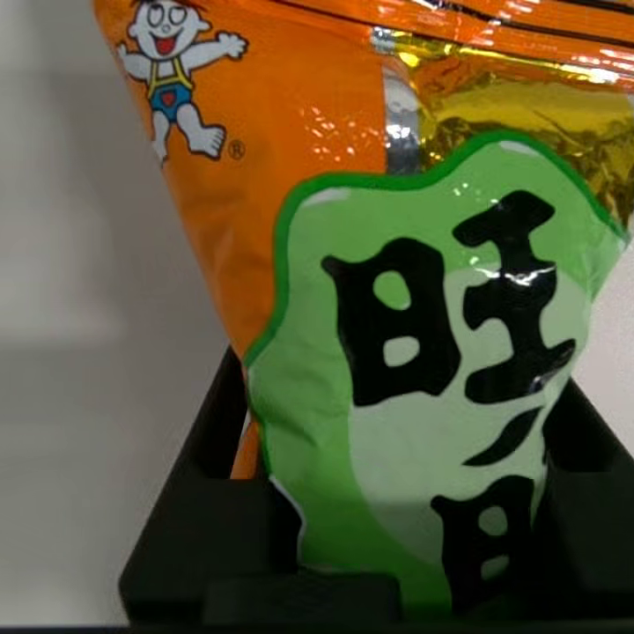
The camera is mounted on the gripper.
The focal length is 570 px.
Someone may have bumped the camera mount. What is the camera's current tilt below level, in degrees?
70 deg.

